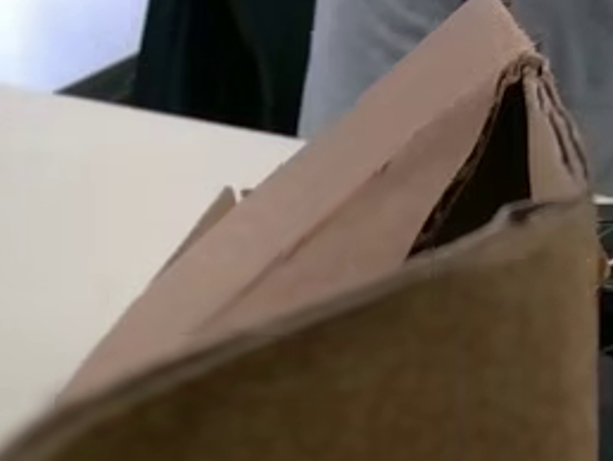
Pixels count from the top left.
Estimate depth: pixel <302, 386>. No need to be exact. Tell me briefly.
Answer:
Roughly 5 centimetres.
What is the direct line distance between pixel <279, 398> and pixel <79, 431>? No need to be exact. Answer in a sentence.
Answer:
That's roughly 1 centimetre.
What depth would a depth sensor at the camera report for pixel <79, 431>? No need to be exact. Tell me briefly.
Answer:
Looks like 5 centimetres.
